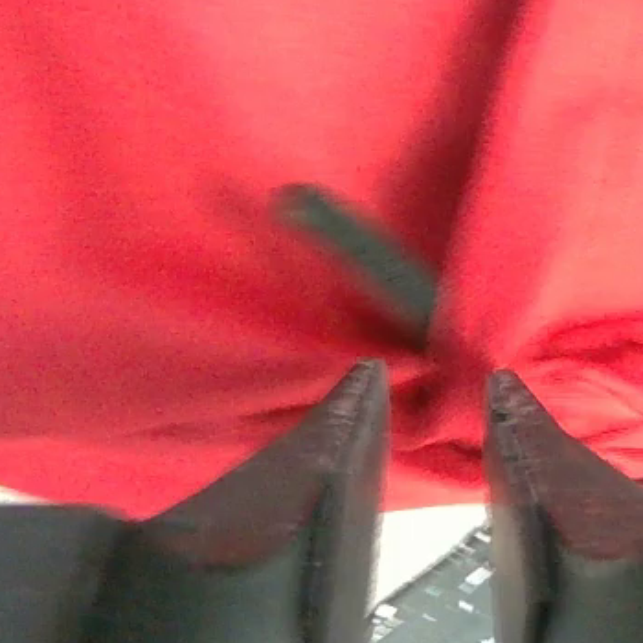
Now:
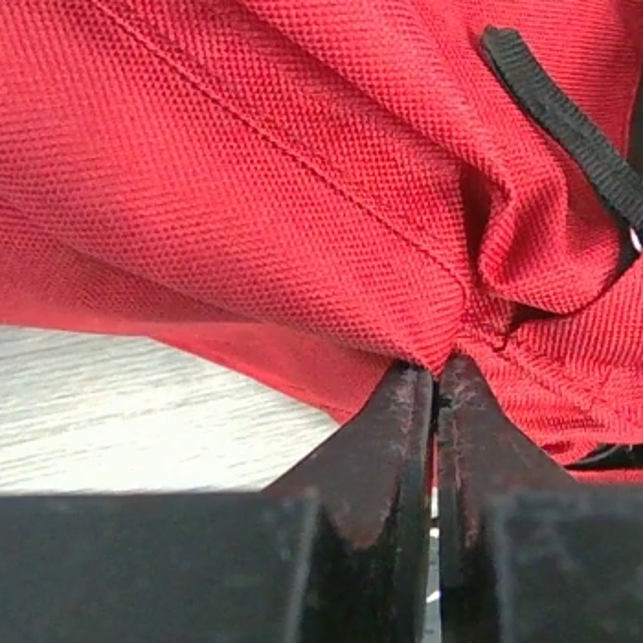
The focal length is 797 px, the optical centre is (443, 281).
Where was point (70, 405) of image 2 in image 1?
hidden
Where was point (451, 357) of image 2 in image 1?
moved
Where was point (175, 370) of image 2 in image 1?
hidden
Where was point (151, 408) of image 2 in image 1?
hidden
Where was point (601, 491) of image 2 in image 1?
on the gripper
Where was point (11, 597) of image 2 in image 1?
on the gripper
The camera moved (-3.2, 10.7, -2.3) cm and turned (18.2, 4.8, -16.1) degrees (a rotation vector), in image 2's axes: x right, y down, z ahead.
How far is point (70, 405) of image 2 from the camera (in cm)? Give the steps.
Match in image 1: hidden, so can't triangulate
Depth by eye ≈ 27.5 cm
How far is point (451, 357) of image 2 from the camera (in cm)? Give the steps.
Match in image 1: it moved, so can't triangulate
Depth by eye ≈ 14.0 cm
